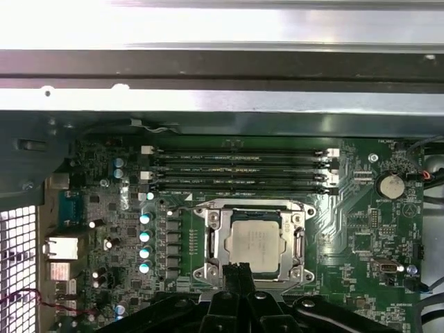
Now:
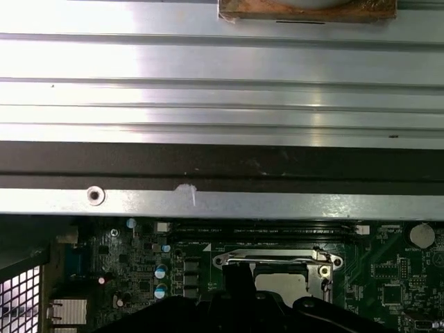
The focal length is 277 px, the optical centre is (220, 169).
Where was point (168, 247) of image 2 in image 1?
[152, 195]
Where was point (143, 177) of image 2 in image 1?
[86, 78]
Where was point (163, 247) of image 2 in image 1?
[147, 195]
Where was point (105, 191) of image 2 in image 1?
[56, 90]
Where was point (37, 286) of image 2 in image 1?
[33, 223]
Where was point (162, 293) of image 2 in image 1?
[147, 237]
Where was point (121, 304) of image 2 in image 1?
[110, 245]
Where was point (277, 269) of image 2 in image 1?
[253, 216]
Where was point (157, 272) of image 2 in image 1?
[142, 218]
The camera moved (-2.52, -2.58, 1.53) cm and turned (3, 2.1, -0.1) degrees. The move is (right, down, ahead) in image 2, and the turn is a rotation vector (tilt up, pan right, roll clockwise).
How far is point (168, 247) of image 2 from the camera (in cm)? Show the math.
Match in image 1: (152, 195)
Lens distortion: small
With the camera's turn undone = (152, 195) rotated by (-3, -2.1, 0.1) degrees = (141, 210)
Parallax in y = 210 − 247 = -37 px
Pixels from centre = 210 − 169 = 41 px
Depth = (focal length × move down − pixels from centre × move ahead) / parallax = (277 × (-2.58) − 41 × 1.53) / (-37) = (-714.66 − 62.73) / (-37) = -777.39 / (-37) = 21.0 cm
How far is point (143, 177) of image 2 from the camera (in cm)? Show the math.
Match in image 1: (86, 78)
Lens distortion: small
With the camera's turn undone = (86, 78) rotated by (-3, -2.1, 0.1) degrees = (76, 92)
Parallax in y = 92 − 177 = -85 px
Pixels from centre = 92 − 169 = -77 px
Depth = (focal length × move down − pixels from centre × move ahead) / parallax = (277 × (-2.58) − (-77) × 1.53) / (-85) = (-714.66 − (-117.81)) / (-85) = -596.85 / (-85) = 7.0 cm
